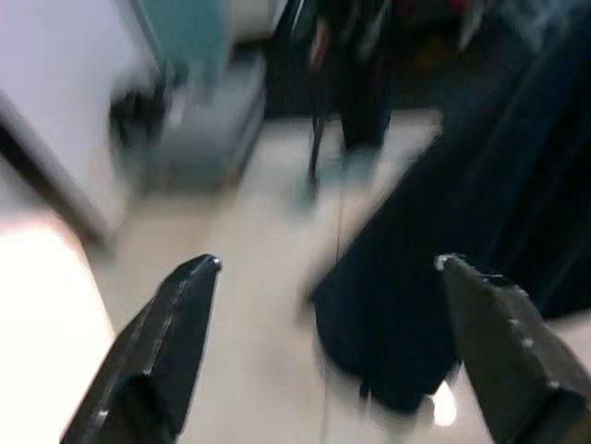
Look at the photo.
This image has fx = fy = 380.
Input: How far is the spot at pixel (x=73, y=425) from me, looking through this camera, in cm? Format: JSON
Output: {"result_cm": 6.1}
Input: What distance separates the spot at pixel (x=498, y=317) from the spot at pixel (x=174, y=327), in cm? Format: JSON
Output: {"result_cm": 6.8}
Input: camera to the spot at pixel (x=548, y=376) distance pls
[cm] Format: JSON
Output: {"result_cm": 6.4}
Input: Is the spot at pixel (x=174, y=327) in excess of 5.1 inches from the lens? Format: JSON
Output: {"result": false}
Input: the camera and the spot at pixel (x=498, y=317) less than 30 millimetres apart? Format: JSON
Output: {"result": false}
